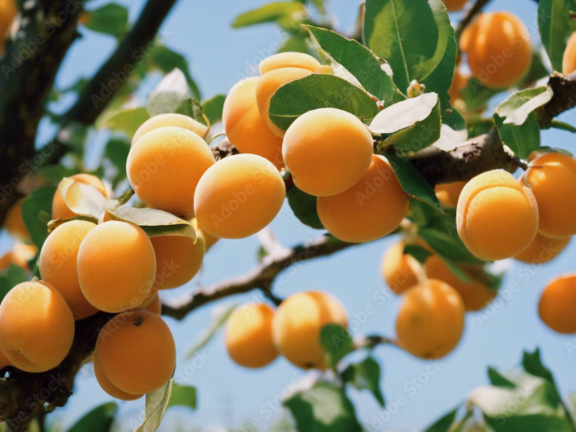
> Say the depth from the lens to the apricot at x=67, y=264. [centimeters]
About 38.5 centimeters
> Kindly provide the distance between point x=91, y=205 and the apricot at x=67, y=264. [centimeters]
About 4.3 centimeters
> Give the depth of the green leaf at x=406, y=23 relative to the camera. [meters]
About 0.445 meters
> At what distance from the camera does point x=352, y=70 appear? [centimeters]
About 41.1 centimeters
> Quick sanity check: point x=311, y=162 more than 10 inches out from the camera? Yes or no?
Yes
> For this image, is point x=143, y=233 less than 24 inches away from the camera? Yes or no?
Yes
